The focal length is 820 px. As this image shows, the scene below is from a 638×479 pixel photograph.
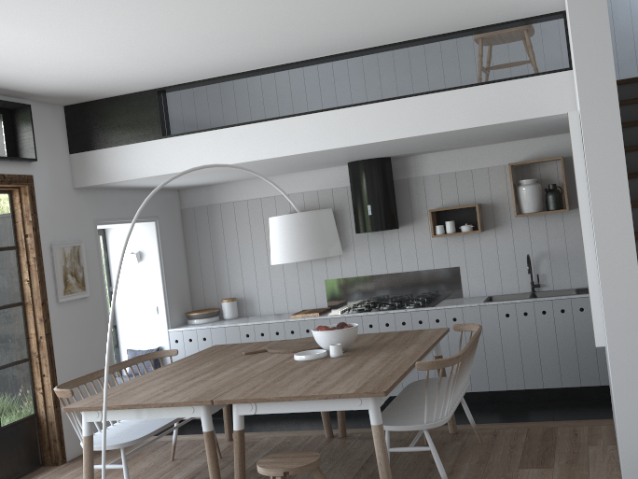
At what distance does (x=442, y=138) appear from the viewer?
6459mm

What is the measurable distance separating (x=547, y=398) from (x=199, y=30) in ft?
14.2

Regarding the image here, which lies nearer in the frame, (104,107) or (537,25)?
(537,25)

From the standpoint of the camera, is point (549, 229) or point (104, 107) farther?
point (549, 229)

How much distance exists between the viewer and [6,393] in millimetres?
6057

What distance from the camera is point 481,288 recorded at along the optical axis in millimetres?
7779

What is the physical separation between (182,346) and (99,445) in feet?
10.8

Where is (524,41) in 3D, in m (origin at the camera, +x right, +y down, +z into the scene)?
(1.44, -1.39, 5.79)

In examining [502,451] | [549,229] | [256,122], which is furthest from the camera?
[549,229]

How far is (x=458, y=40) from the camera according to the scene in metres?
5.93

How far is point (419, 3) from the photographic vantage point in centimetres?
495

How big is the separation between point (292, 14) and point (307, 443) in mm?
3120

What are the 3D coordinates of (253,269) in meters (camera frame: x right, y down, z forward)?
(-0.68, 0.31, 8.47)

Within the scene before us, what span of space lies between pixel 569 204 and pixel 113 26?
457cm

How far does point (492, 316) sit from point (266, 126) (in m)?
2.61

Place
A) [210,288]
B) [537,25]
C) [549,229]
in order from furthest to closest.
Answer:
[210,288]
[549,229]
[537,25]

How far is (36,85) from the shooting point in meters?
5.92

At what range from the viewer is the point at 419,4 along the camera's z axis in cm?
497

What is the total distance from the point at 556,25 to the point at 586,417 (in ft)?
9.81

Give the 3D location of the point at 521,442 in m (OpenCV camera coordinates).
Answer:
(1.35, 1.35, 5.53)

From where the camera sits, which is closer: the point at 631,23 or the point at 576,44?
the point at 576,44

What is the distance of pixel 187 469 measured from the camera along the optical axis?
5.81 metres

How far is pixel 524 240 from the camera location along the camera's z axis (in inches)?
301
